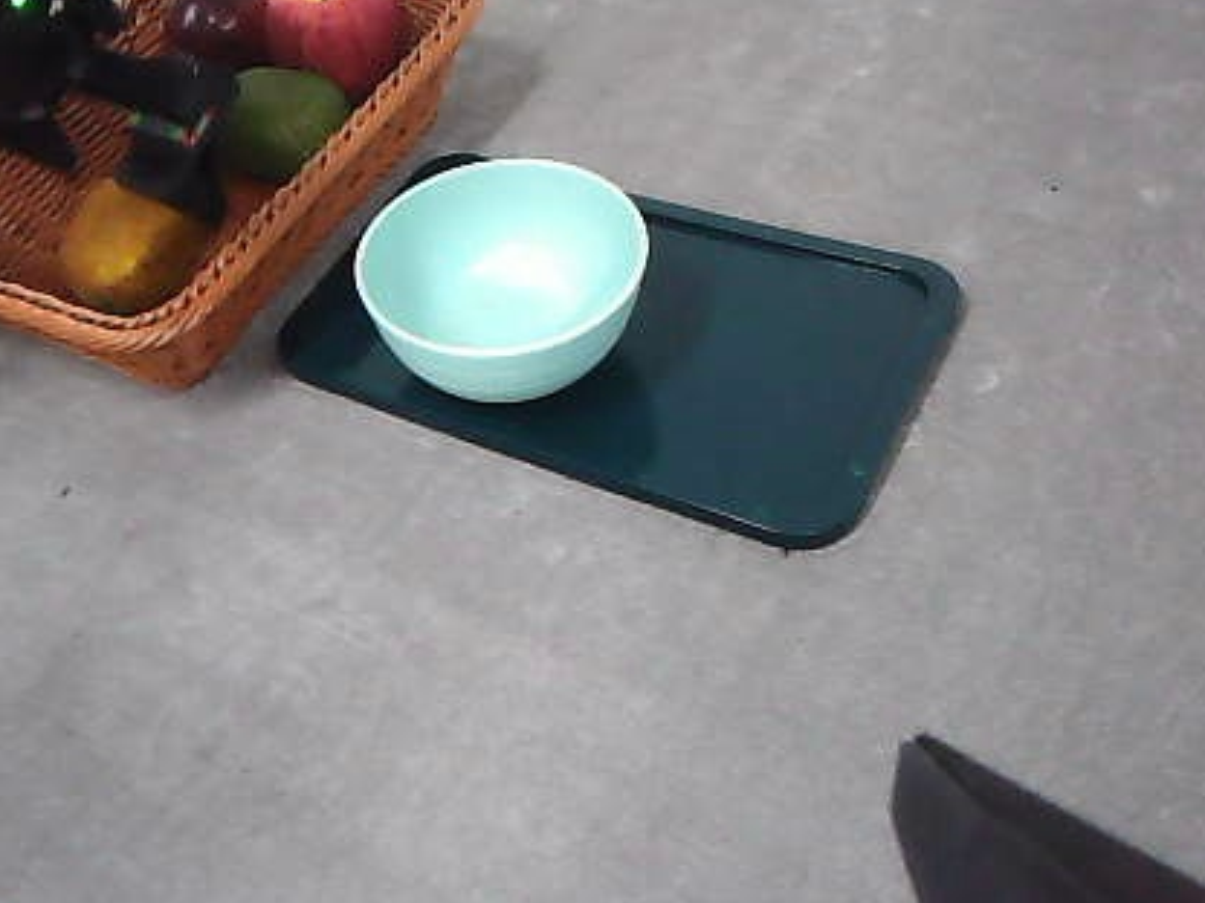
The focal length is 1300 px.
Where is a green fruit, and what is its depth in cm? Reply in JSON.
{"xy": [285, 111], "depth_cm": 62.5}
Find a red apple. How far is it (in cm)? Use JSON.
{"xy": [337, 21], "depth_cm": 64.2}
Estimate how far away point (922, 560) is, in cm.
47.8
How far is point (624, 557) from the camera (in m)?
0.500
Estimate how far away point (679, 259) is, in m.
0.597
